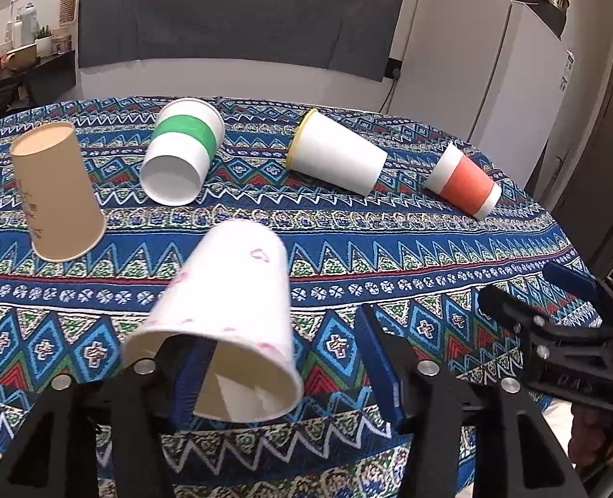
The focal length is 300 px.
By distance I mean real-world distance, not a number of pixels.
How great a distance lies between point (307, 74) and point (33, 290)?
107.4cm

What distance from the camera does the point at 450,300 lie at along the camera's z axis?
22.9 cm

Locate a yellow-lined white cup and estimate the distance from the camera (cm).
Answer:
[334, 154], 27.9 cm

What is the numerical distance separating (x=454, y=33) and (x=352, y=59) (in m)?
0.41

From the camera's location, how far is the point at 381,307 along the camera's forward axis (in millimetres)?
208

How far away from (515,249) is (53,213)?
0.48 meters

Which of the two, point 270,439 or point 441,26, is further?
point 441,26

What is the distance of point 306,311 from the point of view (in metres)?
0.19

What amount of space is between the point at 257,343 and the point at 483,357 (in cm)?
19.0

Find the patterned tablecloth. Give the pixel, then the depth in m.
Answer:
(334,253), 0.239 m

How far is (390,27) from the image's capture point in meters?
0.89

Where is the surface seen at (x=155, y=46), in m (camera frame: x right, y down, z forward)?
(-0.481, -0.658, 0.711)

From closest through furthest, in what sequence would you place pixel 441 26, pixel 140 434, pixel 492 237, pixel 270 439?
pixel 140 434 < pixel 270 439 < pixel 492 237 < pixel 441 26

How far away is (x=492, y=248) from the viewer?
12.04 inches

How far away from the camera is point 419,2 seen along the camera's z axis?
2.699ft

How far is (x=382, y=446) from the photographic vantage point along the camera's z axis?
130 mm

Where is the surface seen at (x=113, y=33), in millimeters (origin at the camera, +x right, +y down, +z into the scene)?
(-612, -695, 617)

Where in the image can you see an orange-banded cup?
(463,181)

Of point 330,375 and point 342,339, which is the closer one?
point 330,375

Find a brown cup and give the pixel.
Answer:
(55, 190)

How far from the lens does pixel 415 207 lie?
320 millimetres

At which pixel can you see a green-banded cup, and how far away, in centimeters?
(182, 152), 20.6 centimeters
